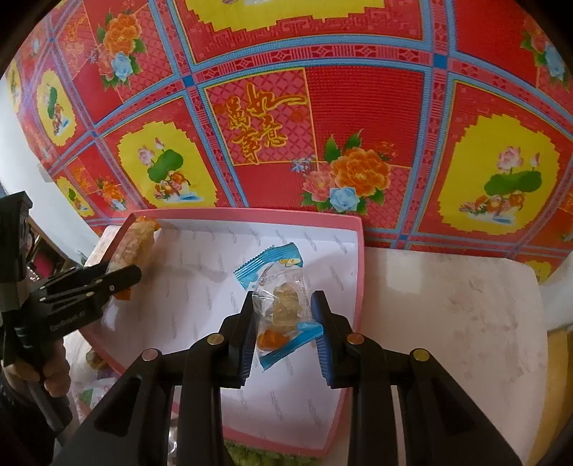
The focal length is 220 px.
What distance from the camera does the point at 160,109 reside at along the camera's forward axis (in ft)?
0.41

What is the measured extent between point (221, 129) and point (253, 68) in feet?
0.17

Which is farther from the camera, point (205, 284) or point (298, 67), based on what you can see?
point (205, 284)

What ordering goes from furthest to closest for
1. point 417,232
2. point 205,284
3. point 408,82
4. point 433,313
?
point 205,284
point 417,232
point 433,313
point 408,82

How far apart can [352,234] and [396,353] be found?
12.1cm

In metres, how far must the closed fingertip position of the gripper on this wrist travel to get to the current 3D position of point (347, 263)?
0.07

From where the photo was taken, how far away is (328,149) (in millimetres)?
132

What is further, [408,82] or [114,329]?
[114,329]

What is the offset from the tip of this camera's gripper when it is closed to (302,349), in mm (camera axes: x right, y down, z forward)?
(10, 42, 14)

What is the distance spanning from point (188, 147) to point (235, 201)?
0.07 m

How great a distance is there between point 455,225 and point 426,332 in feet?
0.30

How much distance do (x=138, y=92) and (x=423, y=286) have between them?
277 millimetres

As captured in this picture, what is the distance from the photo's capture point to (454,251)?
16.9 cm

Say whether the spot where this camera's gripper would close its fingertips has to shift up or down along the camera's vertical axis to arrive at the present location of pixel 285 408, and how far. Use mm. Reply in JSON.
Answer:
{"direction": "down", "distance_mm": 79}

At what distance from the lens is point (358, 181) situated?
0.15 meters

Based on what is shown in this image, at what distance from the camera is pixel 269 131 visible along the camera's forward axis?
0.13 metres

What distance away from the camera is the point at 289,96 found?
0.11 meters

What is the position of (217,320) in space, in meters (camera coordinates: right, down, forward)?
(-0.058, 0.067, 0.169)

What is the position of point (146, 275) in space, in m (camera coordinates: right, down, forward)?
(-0.159, 0.040, 0.212)

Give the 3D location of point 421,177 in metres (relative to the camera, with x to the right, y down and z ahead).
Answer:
(0.092, -0.042, 0.126)

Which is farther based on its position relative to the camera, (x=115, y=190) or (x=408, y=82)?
(x=115, y=190)

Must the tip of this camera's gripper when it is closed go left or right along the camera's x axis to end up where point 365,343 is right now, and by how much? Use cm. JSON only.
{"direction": "right", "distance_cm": 2.8}

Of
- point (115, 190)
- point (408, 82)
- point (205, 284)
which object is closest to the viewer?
point (408, 82)

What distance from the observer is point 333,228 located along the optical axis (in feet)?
0.60

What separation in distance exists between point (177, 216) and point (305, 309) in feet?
0.64

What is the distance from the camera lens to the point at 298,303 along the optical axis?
0.10 meters

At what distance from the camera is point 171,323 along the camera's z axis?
0.17 m
